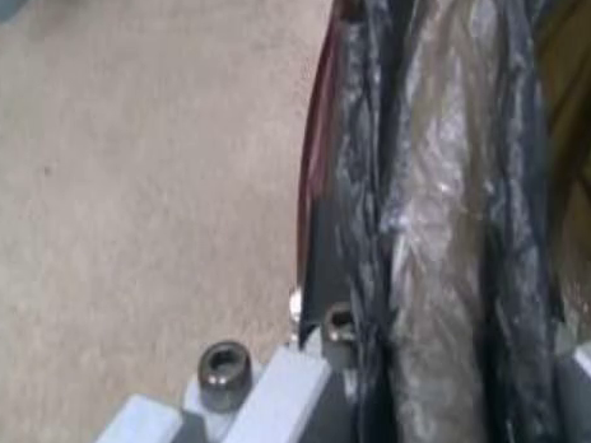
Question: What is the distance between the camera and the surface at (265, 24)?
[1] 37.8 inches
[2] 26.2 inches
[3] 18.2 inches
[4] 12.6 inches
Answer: 2

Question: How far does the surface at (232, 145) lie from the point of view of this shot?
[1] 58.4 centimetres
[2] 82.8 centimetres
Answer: 1

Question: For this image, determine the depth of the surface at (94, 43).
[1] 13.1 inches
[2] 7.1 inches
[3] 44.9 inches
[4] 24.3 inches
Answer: 4

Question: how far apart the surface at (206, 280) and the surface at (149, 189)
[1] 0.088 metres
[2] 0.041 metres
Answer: 1

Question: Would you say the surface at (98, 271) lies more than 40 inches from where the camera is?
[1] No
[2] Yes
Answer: 1

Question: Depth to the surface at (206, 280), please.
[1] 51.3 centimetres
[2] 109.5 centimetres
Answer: 1

